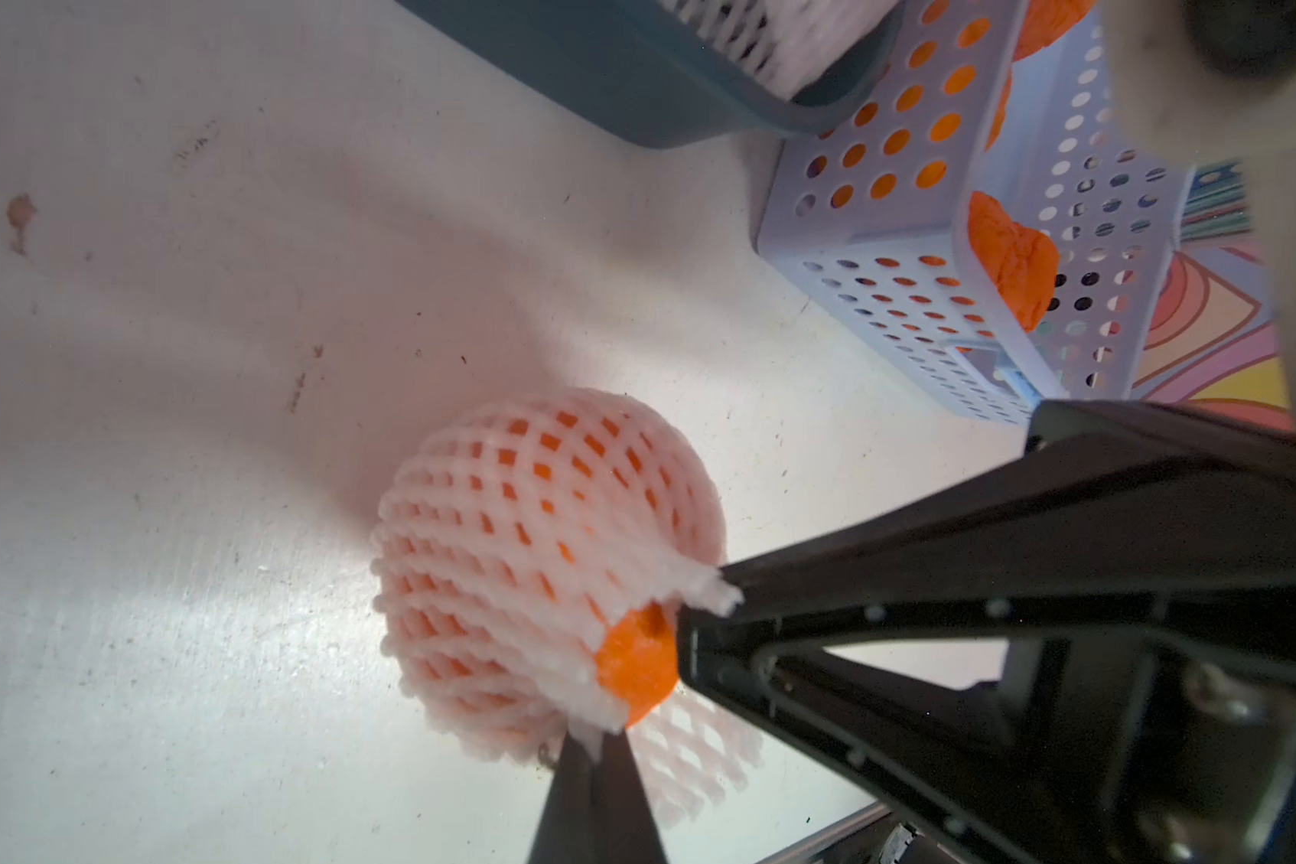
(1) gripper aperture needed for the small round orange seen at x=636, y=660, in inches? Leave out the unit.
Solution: 0.7
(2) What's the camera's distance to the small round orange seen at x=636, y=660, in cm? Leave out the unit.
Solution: 9.6
